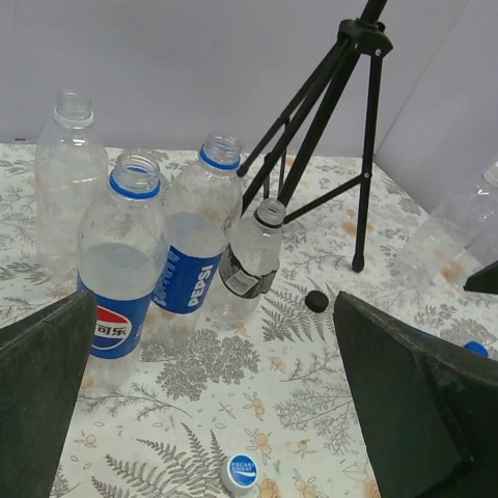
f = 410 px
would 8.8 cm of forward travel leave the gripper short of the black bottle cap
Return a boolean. True
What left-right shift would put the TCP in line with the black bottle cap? Probably 12.7 cm to the right.
